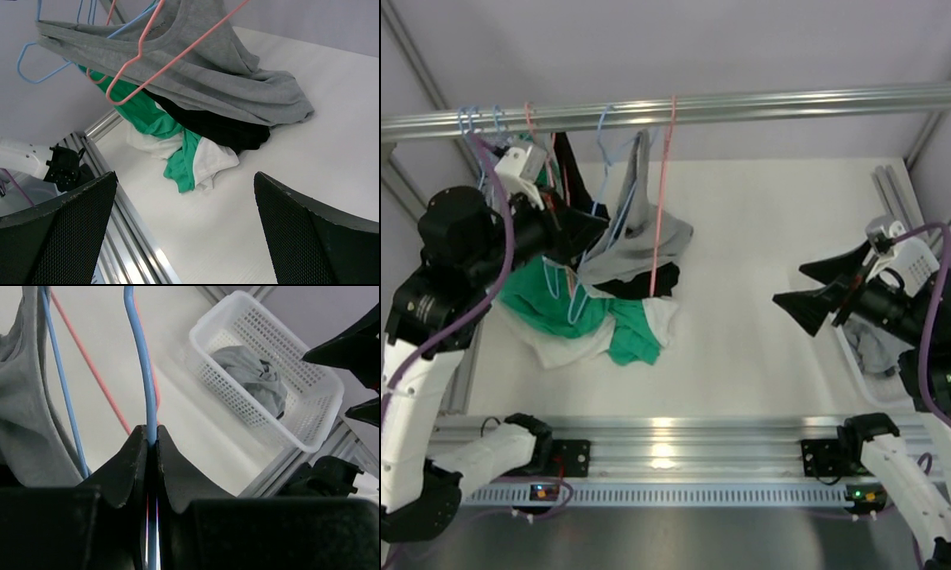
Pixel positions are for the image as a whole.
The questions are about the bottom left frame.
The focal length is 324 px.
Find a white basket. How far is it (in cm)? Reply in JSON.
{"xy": [264, 379], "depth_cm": 68.9}
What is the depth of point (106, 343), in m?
0.695
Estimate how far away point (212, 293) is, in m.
0.881
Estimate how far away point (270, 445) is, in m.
0.726
